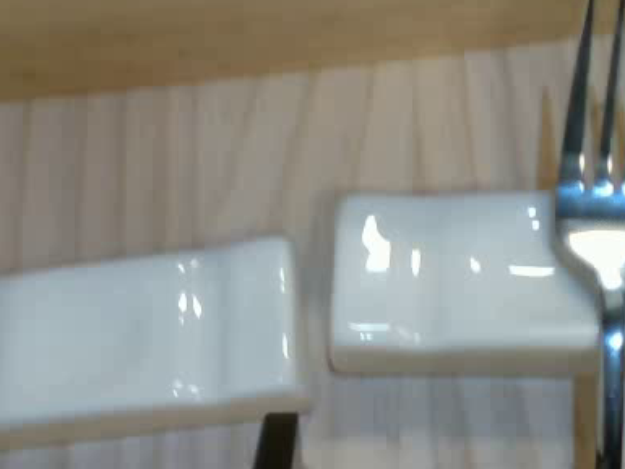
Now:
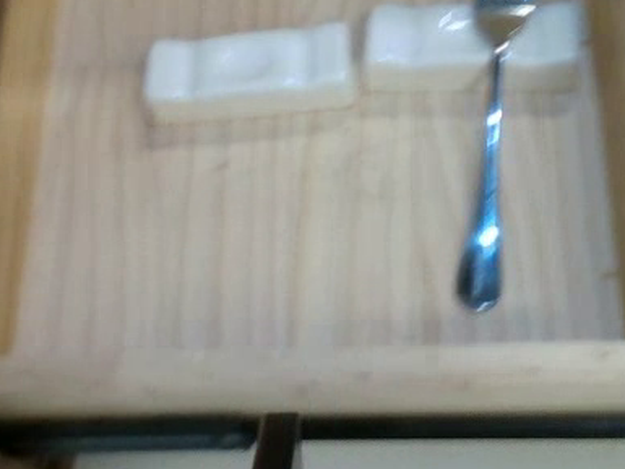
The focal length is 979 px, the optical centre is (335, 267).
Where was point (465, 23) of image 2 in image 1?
[532, 242]
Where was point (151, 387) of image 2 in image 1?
out of view
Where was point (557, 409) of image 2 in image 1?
out of view
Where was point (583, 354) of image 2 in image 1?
out of view
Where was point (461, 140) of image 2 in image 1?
out of view
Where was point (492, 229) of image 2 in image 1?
out of view
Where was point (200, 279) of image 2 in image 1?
out of view
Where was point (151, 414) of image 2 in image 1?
out of view
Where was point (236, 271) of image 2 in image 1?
out of view
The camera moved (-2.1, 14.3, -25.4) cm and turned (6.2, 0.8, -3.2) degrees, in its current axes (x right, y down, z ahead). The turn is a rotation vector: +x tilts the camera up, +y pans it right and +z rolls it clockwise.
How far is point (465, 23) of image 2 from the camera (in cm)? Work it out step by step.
Same point in image 1: (532, 242)
Lens distortion: small
With the camera's turn undone = (532, 242) rotated by (-6.2, -0.8, 3.2) degrees = (517, 359)
Parallax in y = 359 - 23 = 336 px
Pixels from centre = 359 - 267 = 92 px
Depth = (focal length × move down - pixels from centre × move ahead) / parallax = (979 × 14.3 - 92 × (-25.4)) / 336 = (13999.7 - (-2336.8)) / 336 = 16336.5 / 336 = 48.6 cm
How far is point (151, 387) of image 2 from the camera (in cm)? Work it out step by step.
Same point in image 1: out of view, so can't triangulate
Estimated depth ≈ 36.5 cm
